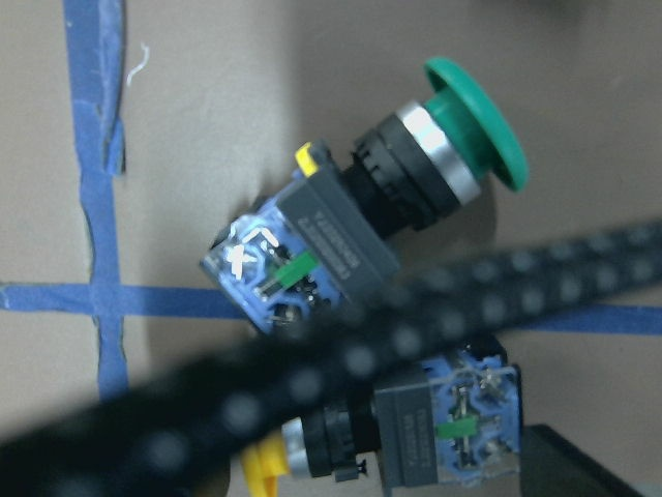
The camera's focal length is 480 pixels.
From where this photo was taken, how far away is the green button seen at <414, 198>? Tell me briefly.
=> About 12.0 cm.
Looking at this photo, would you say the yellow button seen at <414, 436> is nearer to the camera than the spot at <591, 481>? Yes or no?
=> No.
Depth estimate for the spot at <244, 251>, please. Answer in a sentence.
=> It's about 13.1 cm away.
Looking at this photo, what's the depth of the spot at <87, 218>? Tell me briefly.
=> 15.6 cm from the camera.
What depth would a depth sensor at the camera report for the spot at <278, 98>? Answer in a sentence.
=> The camera is 14.5 cm from the spot at <278, 98>.
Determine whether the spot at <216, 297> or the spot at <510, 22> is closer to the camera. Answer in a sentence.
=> It's the spot at <510, 22>.
